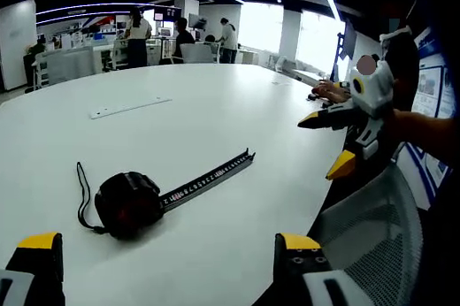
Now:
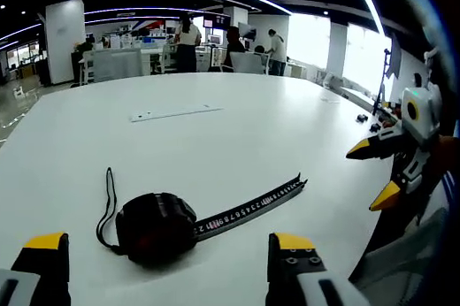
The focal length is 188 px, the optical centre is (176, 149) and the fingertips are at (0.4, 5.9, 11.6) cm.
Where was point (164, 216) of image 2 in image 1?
[135, 189]
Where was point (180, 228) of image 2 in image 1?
[149, 199]
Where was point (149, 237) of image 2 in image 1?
[126, 209]
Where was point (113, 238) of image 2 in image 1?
[94, 219]
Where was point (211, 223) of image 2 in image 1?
[174, 195]
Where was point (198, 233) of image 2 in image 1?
[164, 205]
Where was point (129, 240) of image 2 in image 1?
[109, 216]
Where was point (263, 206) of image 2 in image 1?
[216, 178]
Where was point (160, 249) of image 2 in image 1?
[135, 221]
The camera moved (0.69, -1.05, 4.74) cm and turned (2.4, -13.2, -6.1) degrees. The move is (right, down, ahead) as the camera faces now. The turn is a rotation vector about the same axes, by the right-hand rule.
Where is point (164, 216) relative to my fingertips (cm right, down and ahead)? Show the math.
In image 1: (135, 189)
Lens distortion: too large to triangulate
Depth by eye ≈ 16.6 cm
Right of the camera ≈ -1.1 cm
Down from the camera ≈ 6.2 cm
Offset = (right, down, depth) - fingertips = (-1.1, 6.2, 16.6) - (0.4, 5.9, 11.6) = (-1.5, 0.3, 5.0) cm
Between the fingers? no
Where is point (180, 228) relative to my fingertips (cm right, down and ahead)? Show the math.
In image 1: (149, 199)
Lens distortion: too large to triangulate
Depth by eye ≈ 17.9 cm
Right of the camera ≈ 0.5 cm
Down from the camera ≈ 8.0 cm
Offset = (right, down, depth) - fingertips = (0.5, 8.0, 17.9) - (0.4, 5.9, 11.6) = (0.1, 2.1, 6.3) cm
Between the fingers? no
